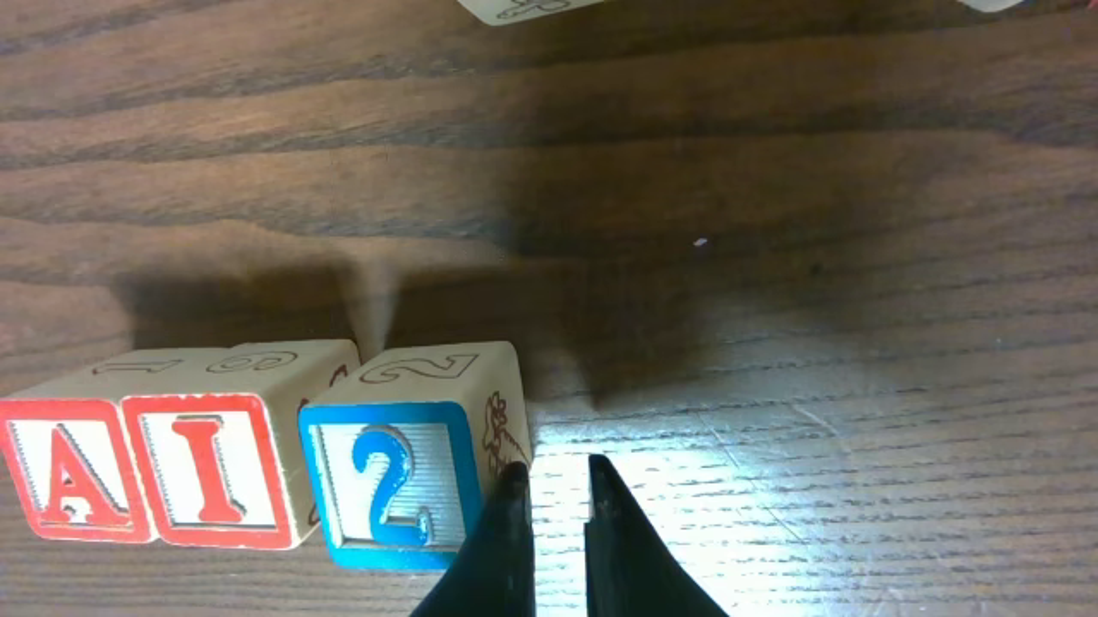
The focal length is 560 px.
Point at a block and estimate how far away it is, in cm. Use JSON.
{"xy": [417, 429], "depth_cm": 8.8}
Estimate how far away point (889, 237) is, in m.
0.094
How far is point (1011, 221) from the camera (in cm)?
9.0
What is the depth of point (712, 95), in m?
0.094
